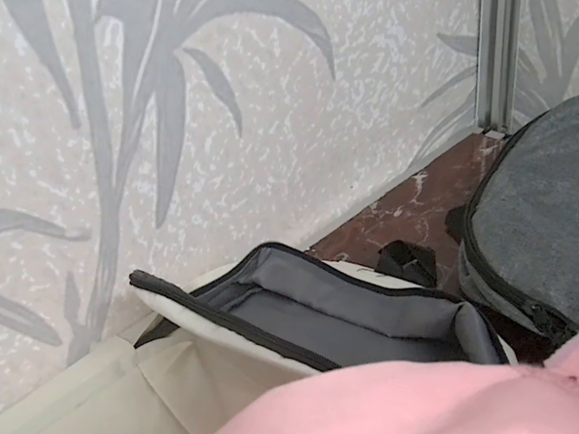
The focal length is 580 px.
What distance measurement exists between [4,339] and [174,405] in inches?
6.50

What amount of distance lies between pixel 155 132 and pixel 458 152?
38.0 cm

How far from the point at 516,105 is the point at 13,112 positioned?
0.62m

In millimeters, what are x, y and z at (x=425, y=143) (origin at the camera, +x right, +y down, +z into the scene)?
(163, -77, 766)

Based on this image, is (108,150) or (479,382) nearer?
(479,382)

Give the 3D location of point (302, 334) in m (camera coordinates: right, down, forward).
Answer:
(0.009, 0.097, 0.490)

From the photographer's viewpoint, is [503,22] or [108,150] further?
[503,22]

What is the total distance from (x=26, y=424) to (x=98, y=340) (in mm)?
106

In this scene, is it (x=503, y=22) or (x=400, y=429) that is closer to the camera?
(x=400, y=429)

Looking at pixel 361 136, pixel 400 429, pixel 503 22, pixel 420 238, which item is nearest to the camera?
pixel 400 429

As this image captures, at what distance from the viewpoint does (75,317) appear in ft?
1.66

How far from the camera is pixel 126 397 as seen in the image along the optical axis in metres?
0.45

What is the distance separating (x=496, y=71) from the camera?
78.8cm

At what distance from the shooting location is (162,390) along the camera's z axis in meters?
0.44

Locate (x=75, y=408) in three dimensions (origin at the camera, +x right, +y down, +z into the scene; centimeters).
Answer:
(-17.6, 14.7, 44.5)

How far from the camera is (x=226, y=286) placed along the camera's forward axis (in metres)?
0.55

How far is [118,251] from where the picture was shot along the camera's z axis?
52.2cm

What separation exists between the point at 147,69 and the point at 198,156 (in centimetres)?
8.9

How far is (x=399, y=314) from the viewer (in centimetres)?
47.7

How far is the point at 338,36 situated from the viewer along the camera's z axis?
2.072ft

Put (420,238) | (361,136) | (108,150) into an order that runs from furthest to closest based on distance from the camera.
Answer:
(361,136) > (420,238) > (108,150)

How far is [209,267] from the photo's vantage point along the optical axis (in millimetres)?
596

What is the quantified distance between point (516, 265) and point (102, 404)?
0.35 metres
